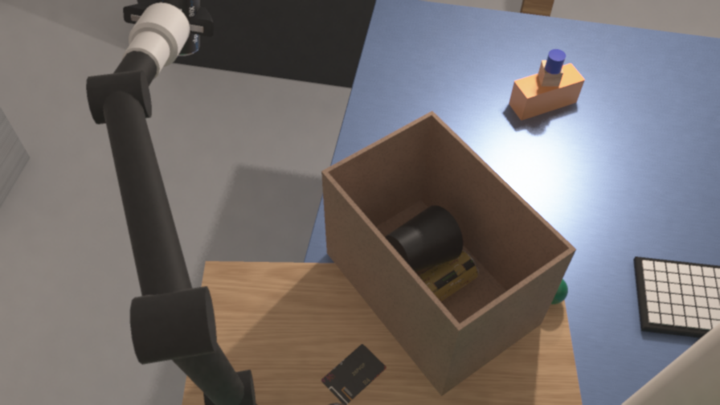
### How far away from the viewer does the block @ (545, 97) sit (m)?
Around 1.332 meters.

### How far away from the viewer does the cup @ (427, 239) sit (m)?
Around 1.046 meters.

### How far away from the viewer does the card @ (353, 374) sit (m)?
Around 1.062 meters.

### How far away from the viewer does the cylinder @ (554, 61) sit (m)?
Around 1.274 meters.

